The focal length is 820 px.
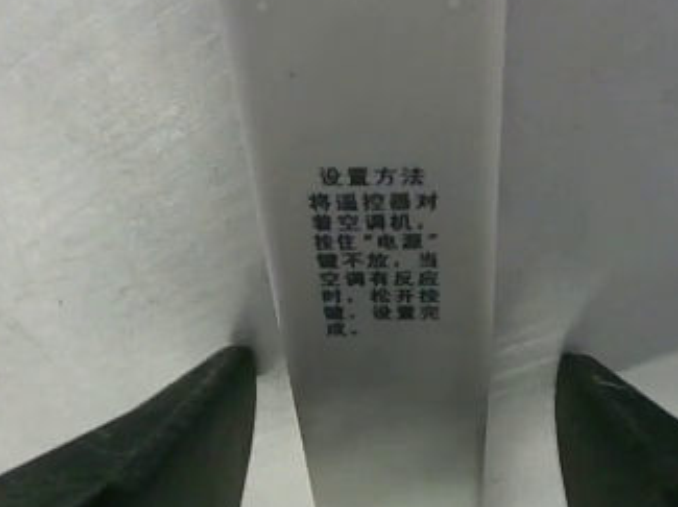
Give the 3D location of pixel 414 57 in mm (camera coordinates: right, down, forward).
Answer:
(8, -20, 84)

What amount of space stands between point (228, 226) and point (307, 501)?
76 millimetres

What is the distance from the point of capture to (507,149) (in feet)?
0.384

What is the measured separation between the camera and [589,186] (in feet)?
0.394

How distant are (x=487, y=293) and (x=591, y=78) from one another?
3.3cm

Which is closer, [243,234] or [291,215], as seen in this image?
[291,215]

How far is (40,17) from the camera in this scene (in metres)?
0.111

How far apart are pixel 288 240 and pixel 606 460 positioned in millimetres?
50

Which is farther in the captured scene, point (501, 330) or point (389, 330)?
point (501, 330)

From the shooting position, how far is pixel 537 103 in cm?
11.2

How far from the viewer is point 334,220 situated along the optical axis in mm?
97

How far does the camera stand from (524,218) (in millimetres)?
125

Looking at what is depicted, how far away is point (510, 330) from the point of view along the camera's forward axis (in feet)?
0.462

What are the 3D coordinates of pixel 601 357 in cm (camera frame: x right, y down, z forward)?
(4.7, 1.9, 14.3)

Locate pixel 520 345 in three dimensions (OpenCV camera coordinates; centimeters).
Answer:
(3.2, 1.6, 14.3)

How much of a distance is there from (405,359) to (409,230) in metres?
0.022

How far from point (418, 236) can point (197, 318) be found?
6.0 centimetres

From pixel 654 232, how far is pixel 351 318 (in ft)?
0.169

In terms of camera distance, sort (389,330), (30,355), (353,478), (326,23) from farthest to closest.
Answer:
(30,355) > (353,478) > (389,330) > (326,23)

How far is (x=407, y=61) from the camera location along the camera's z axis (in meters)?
0.084

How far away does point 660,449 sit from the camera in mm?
91

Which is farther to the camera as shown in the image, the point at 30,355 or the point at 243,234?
the point at 30,355

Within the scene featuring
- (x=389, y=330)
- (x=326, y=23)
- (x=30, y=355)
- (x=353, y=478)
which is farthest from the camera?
(x=30, y=355)
